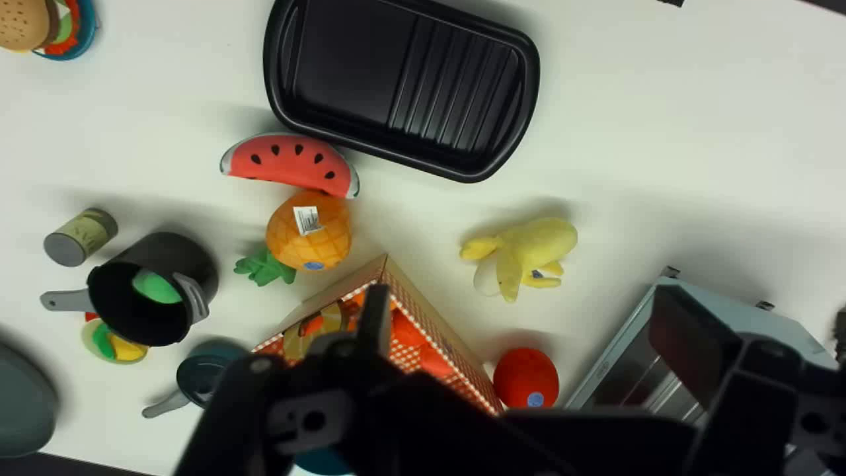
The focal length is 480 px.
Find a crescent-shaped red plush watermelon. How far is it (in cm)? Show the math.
Pixel: (289, 159)
Opposite edges: (229, 148), (357, 174)
Apparent span = sqrt((357 - 229)^2 + (174 - 148)^2) = 131 px
True span: about 12.4 cm
Depth = focal length * true span / apparent span = 480 * 12.4 / 131 = 45.4 cm
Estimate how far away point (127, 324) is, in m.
0.554
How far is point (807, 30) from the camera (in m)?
0.438
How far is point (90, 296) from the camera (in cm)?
52.9
